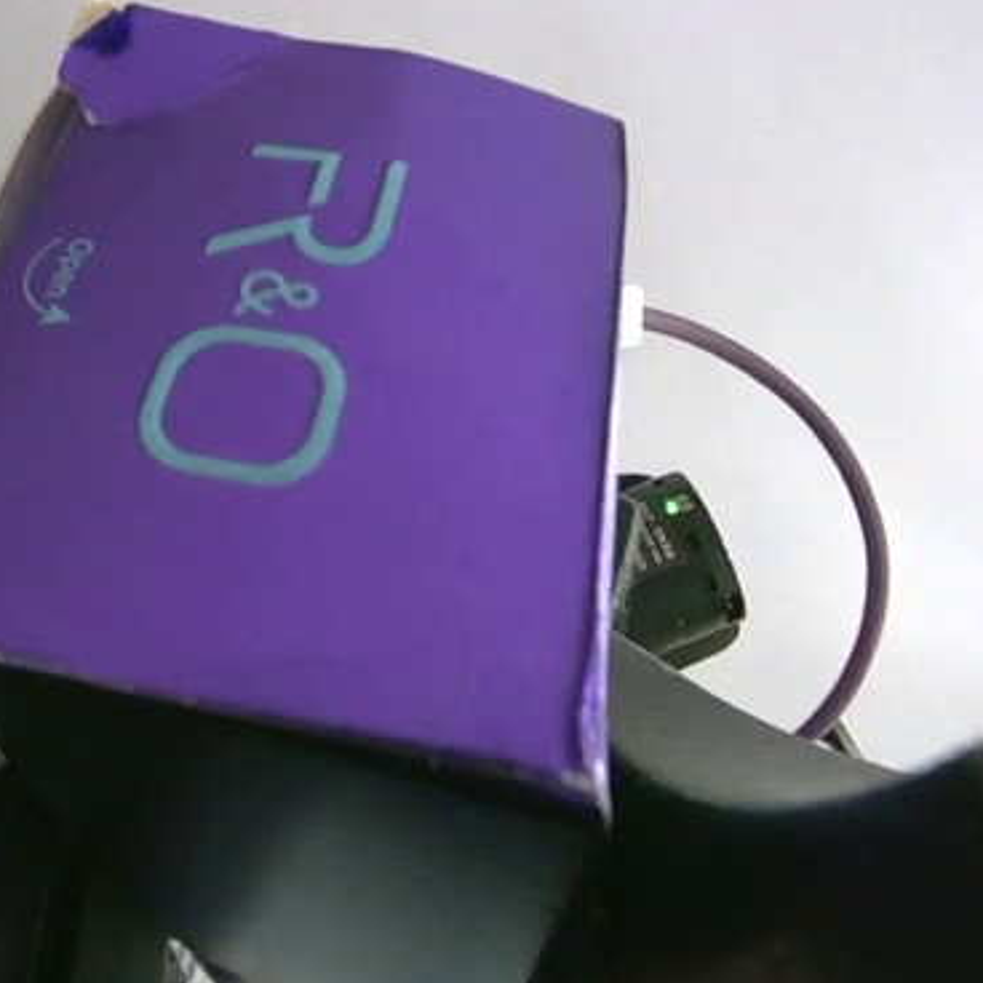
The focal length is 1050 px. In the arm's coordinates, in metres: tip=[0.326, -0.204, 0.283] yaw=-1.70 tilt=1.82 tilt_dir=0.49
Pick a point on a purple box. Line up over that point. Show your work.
Purple box: pixel (257, 450)
Where the gripper would land: left of the picture
Gap right in the picture ≈ -0.032 m (as if seen from straight overhead; perspective puts the point's pixel right of the landing spot)
Gap up in the picture ≈ -0.077 m
Picture right, in the arm's axes = (cos(yaw), sin(yaw)) = (cos(-1.70), sin(-1.70)) = (-0.129, -0.992)
Picture up, in the arm's axes = (-sin(yaw), cos(yaw)) = (0.992, -0.129)
Move = gap right · picture right + gap up · picture up = -0.032 · (-0.129, -0.992) + (-0.077) · (0.992, -0.129) = (-0.072, 0.042) m
New position = tip + move = (0.326, -0.204) + (-0.072, 0.042) = (0.254, -0.162) m
Length of the move = √((-0.072)² + 0.042²) = 0.083 m
Already lined up (within 0.02 m)? 0.083 ≥ 0.02, so no
